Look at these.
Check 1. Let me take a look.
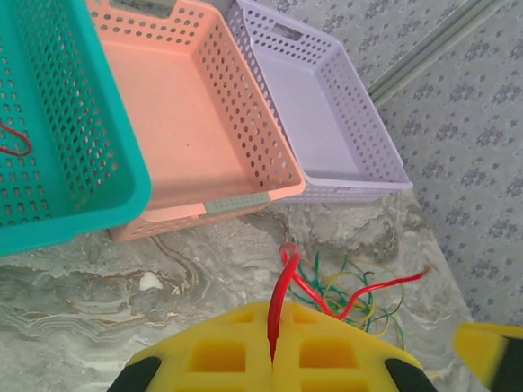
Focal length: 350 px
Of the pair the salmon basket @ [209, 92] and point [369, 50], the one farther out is point [369, 50].
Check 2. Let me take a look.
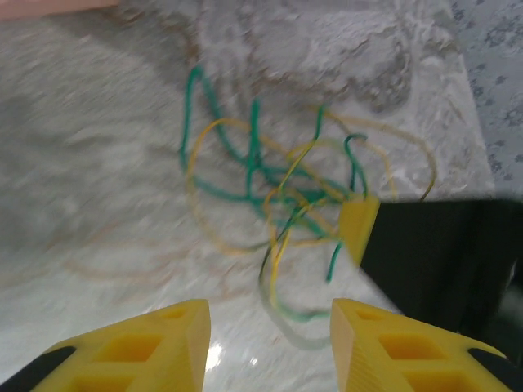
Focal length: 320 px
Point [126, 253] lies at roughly 0.169 m from the camera.
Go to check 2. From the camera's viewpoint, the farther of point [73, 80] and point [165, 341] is point [73, 80].
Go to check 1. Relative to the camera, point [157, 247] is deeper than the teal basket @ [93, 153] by 0.066 m.
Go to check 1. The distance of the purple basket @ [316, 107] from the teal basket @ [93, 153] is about 0.466 m.
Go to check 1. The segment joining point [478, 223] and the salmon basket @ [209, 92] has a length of 0.586 m.
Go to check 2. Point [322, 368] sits 0.232 m from the camera.
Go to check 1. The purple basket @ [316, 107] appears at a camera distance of 0.667 m.
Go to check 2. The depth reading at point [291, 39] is 0.252 m.
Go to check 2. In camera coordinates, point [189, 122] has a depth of 0.196 m.
